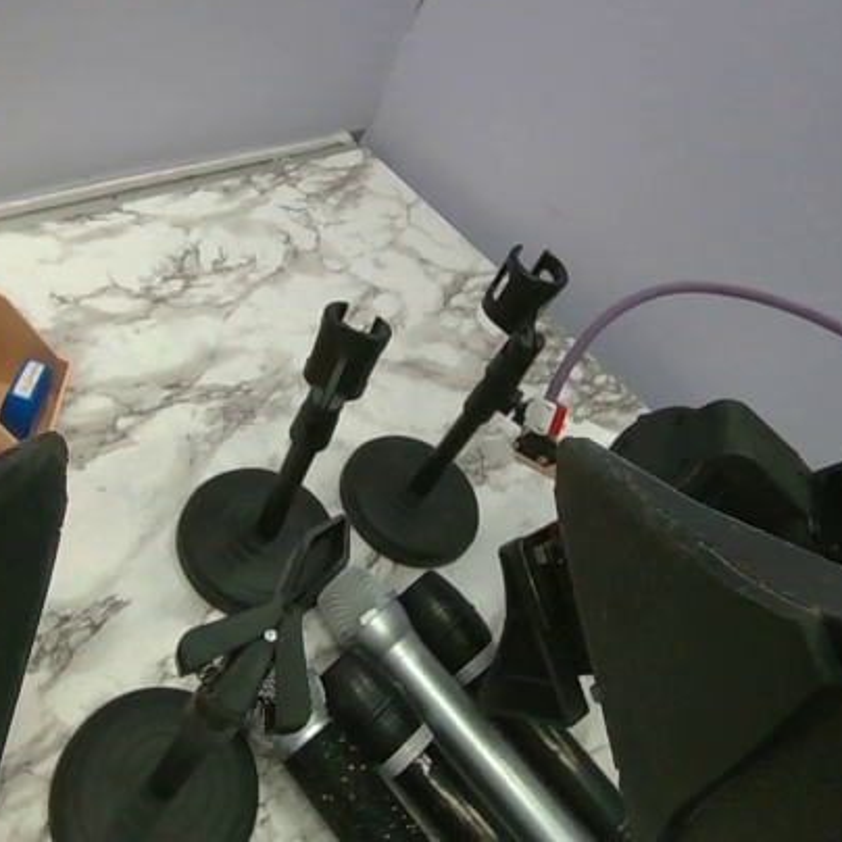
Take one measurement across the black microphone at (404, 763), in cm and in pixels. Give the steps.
Real span: about 3.2 cm
Opposite edges: (389, 777), (432, 740)
Span in the image = sqrt((432 - 389)^2 + (777 - 740)^2) = 57 px
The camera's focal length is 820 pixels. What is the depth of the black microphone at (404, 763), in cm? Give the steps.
Distance from the camera = focal length * real span / span in the image = 820 * 3.2 / 57 = 46.0 cm
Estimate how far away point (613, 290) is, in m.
0.867
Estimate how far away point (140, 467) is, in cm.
57.3
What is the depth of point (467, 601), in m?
0.556
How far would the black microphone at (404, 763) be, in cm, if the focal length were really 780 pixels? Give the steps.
Distance from the camera = focal length * real span / span in the image = 780 * 3.2 / 57 = 43.8 cm
